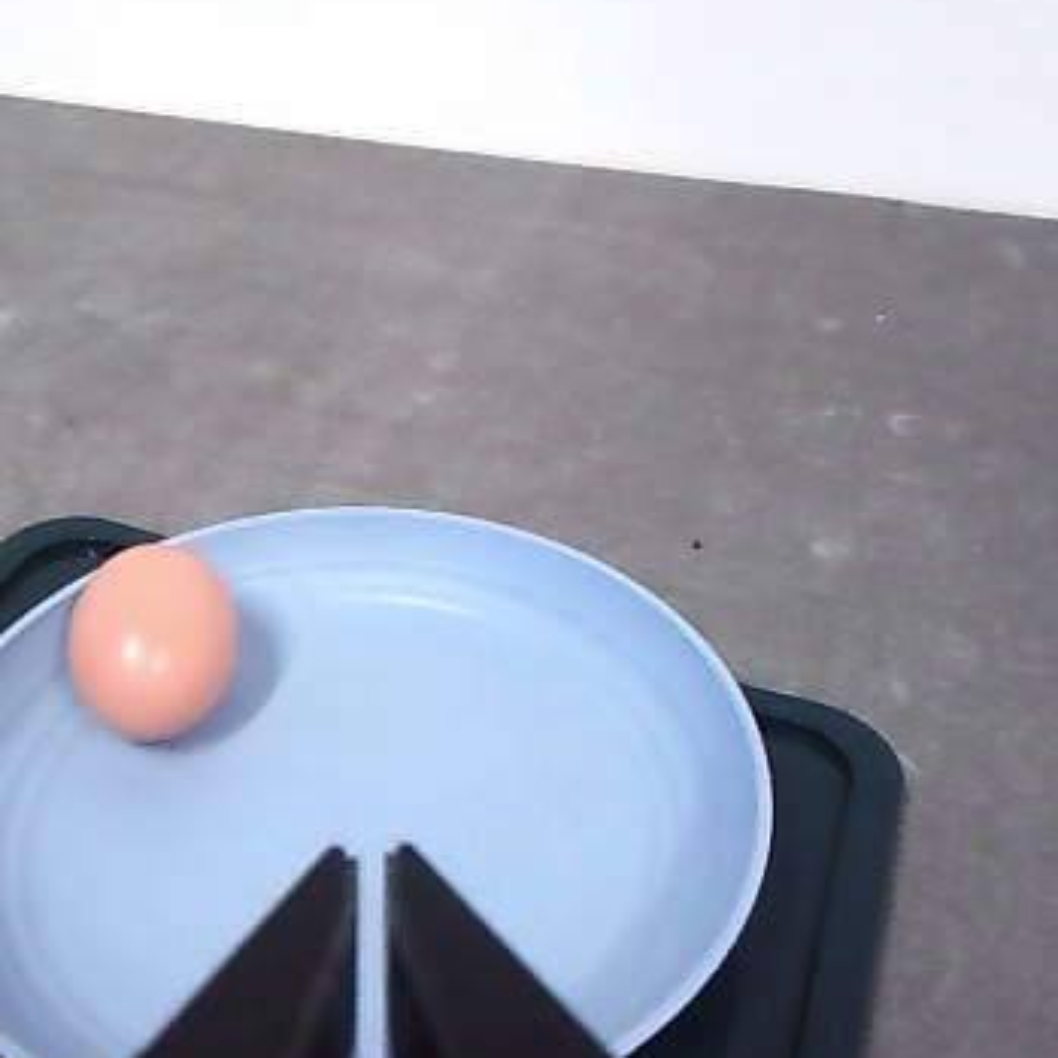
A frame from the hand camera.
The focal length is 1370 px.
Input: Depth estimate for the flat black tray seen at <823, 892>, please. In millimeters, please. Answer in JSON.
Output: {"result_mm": 319}
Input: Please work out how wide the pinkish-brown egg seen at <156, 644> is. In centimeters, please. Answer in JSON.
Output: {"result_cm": 4.3}
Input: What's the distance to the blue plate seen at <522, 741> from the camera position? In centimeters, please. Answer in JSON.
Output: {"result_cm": 35.0}
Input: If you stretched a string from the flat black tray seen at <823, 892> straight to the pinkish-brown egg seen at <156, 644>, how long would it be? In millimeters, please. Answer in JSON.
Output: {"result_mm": 168}
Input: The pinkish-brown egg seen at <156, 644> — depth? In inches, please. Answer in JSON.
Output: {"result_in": 13.3}
